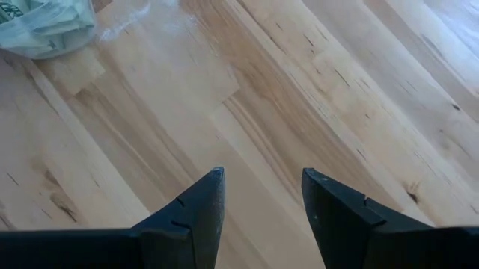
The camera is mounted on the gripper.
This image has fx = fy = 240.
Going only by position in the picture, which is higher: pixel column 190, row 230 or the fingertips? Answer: the fingertips
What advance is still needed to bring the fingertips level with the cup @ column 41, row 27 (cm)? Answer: about 10.3 cm
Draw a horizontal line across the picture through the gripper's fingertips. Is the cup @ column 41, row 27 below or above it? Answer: above
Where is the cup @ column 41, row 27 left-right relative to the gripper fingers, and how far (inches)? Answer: left 6.4 in
